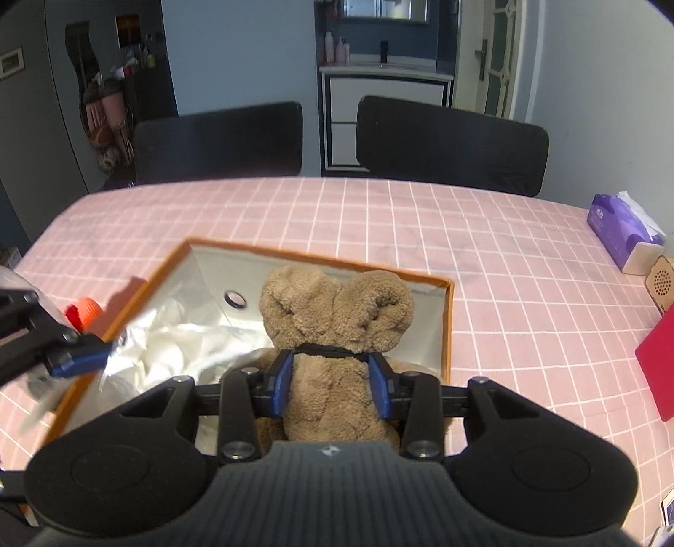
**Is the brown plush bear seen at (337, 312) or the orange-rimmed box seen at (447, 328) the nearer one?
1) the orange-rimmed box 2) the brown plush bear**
2

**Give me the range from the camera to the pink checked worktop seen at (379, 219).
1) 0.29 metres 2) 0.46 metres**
2

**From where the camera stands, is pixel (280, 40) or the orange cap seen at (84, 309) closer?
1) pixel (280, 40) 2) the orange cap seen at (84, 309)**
2

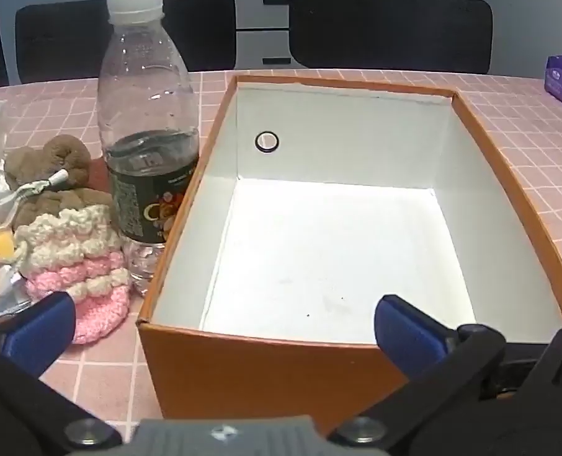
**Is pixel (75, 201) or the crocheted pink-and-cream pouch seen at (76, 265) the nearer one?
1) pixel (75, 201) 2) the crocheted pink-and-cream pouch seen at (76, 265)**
2

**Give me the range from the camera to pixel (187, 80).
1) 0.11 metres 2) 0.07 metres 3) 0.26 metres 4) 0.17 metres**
3

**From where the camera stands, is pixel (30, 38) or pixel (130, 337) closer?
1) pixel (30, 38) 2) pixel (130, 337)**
2

